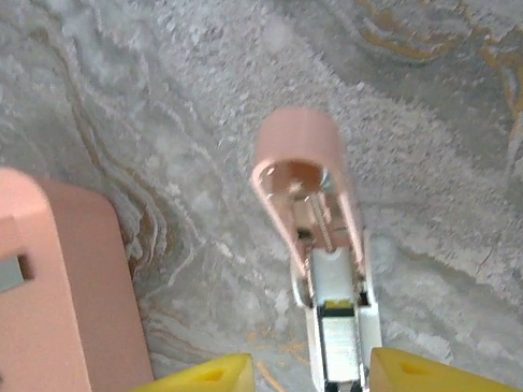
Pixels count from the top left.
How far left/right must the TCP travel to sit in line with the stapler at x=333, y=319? 0.008 m right
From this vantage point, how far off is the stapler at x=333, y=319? 0.146 m
